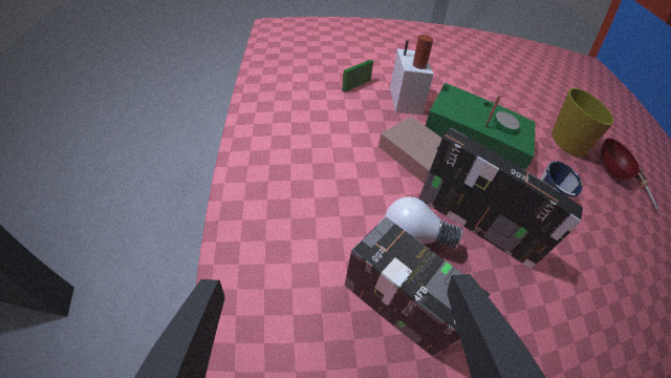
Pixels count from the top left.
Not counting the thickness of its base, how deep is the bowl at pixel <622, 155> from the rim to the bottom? Approx. 0.03m
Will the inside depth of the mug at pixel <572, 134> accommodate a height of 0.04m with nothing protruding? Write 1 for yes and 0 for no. 1
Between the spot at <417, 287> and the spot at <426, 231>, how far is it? Approx. 0.09m
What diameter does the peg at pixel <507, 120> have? Approx. 0.04m
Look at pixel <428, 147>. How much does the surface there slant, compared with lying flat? Approx. 0 deg
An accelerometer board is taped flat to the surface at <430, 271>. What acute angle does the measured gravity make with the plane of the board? Approx. 90 deg
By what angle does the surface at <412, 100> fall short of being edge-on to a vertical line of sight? Approx. 0 deg
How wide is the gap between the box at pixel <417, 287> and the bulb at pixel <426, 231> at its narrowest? Approx. 0.02m
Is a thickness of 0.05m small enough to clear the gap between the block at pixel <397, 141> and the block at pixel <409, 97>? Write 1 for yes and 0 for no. 0
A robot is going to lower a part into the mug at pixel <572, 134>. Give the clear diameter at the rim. Approx. 0.09m
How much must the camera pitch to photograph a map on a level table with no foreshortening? Approx. 39 deg
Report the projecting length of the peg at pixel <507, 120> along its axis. Approx. 0.01m
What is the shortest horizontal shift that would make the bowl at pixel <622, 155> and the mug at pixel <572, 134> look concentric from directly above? Approx. 0.11m
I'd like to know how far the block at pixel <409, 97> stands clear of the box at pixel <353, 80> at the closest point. Approx. 0.04m
